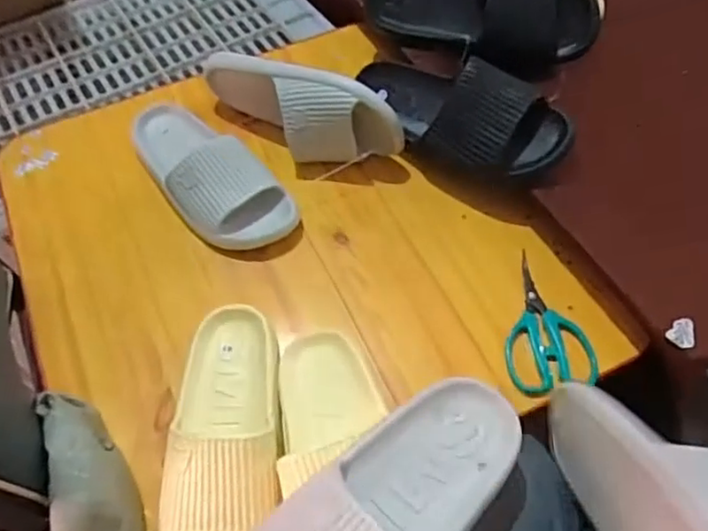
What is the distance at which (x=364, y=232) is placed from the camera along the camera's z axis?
0.718m

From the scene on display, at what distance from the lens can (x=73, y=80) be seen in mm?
961

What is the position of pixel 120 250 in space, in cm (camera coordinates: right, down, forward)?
(-26.7, -1.8, 72.9)

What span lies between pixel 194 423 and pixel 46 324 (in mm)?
224

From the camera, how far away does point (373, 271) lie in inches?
27.35

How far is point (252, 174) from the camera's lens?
2.336 ft

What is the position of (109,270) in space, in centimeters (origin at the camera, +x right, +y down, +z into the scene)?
(-27.3, 0.5, 71.1)

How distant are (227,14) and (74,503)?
2.596ft

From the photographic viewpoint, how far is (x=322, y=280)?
2.273 ft

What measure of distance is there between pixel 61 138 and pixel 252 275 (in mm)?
359

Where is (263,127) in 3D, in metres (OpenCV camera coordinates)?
(-0.115, -0.175, 0.809)

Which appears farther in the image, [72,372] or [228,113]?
[228,113]

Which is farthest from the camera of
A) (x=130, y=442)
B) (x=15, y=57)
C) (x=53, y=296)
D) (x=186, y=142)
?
(x=15, y=57)

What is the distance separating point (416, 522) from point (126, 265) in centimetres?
44.1

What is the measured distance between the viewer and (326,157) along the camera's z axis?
0.739 meters

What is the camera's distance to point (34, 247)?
0.731 meters

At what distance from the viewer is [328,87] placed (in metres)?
0.709

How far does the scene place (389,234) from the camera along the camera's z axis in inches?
28.14

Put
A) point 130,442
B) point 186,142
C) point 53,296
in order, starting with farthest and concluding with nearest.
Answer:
point 186,142
point 53,296
point 130,442

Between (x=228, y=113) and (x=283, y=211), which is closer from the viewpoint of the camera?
(x=283, y=211)

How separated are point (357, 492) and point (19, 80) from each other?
83.4 cm

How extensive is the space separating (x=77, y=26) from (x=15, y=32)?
0.347 ft

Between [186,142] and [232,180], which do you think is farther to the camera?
[186,142]
